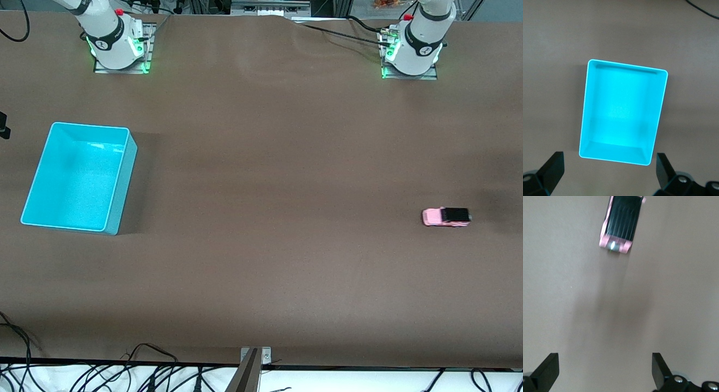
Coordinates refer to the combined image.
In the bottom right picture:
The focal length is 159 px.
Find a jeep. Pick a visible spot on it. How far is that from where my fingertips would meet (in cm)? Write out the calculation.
Where the fingertips would meet: pixel (605, 355), depth: about 16.4 cm
Jeep: pixel (621, 222), depth: about 26.4 cm
Forward = object depth - fingertip depth = 26.4 - 16.4 = 10.0 cm
Right of the fingertips: about 2.0 cm
Down from the fingertips: about -18.4 cm
Distance = sqrt(forward^2 + right^2 + down^2) = sqrt(10.0^2 + 2.0^2 + (-18.4)^2) = 21.0 cm
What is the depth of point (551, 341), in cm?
28.3
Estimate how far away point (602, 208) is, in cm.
26.7
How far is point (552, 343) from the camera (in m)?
0.28
